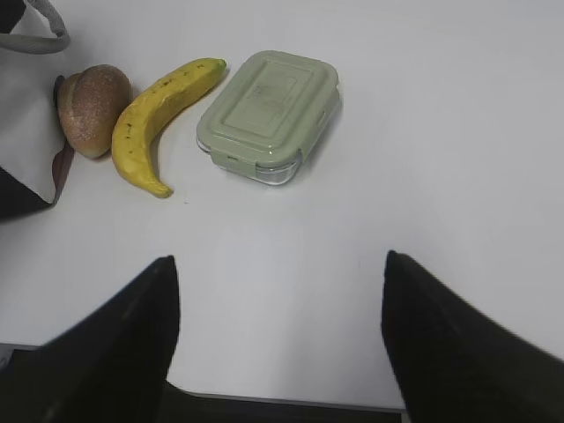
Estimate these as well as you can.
What's the actual width across the bread at (94,96)? I need it in centimetres. Format: JSON -> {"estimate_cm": 6.3}
What is the length of the bread at (94,96) at its widest or tallest, whichever is longer? I need it in centimetres. Format: JSON -> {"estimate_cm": 9.6}
What's the as-the-crow-flies distance from the bread at (94,96) to the banana at (185,85)? I need it in centimetres. Format: JSON -> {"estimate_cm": 9.3}
